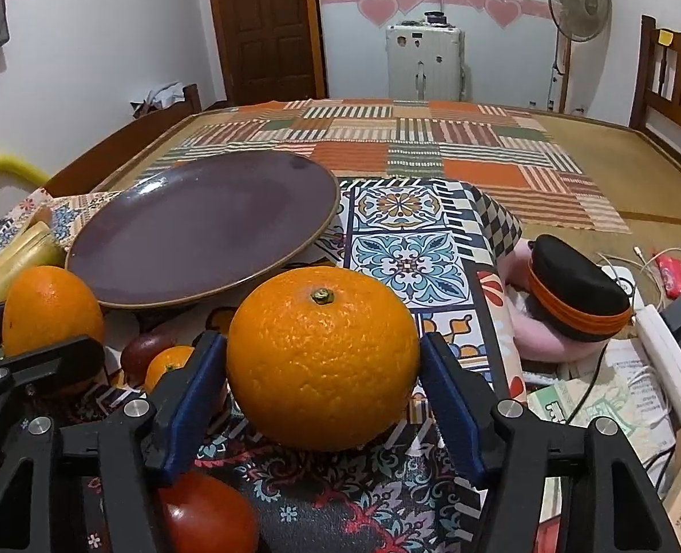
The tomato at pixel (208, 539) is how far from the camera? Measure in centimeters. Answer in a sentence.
Seen from the camera, the tomato at pixel (208, 539) lies at a depth of 6.5 centimeters.

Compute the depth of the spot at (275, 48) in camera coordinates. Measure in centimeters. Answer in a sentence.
The range from the camera to the spot at (275, 48) is 224.7 centimeters.

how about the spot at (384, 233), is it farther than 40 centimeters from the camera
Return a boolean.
False

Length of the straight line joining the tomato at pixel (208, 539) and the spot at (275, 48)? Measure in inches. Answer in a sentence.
The straight-line distance between the tomato at pixel (208, 539) and the spot at (275, 48) is 112.4 inches.

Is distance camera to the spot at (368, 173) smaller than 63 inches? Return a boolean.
True

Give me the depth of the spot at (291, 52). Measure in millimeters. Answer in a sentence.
Relative to the camera, the spot at (291, 52) sits at a depth of 2253 millimeters.

